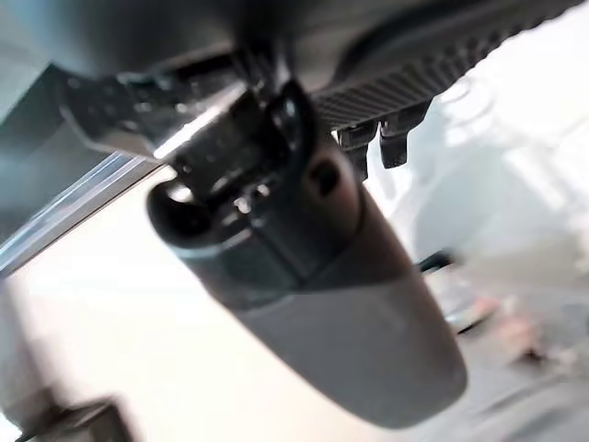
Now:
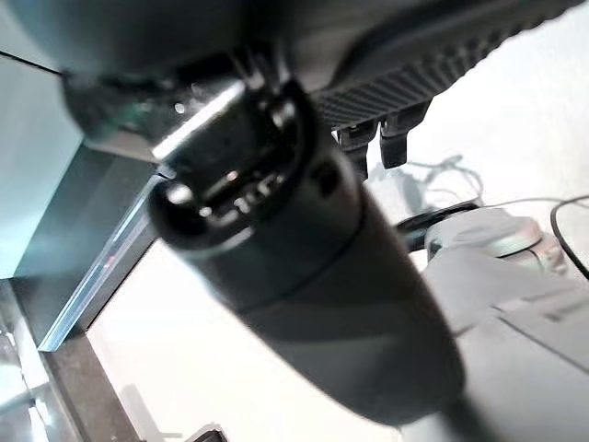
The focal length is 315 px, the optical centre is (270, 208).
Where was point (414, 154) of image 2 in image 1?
[514, 177]
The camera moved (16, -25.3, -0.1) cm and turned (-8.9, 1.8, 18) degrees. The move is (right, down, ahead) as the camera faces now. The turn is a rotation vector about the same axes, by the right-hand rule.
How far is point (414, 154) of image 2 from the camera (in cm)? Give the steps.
In image 1: (514, 177)
Lens distortion: small
With the camera's turn undone = (514, 177) rotated by (8.9, -1.8, -18) degrees = (480, 53)
Disparity in y = 53 - 154 = -101 px
Pixels from centre = 53 - 208 = -155 px
Depth = (focal length * move down - pixels from centre * move ahead) / disparity = (315 * (-25.3) - (-155) * (-0.1)) / (-101) = (-7969.5 - 15.5) / (-101) = -7985 / (-101) = 79.1 cm
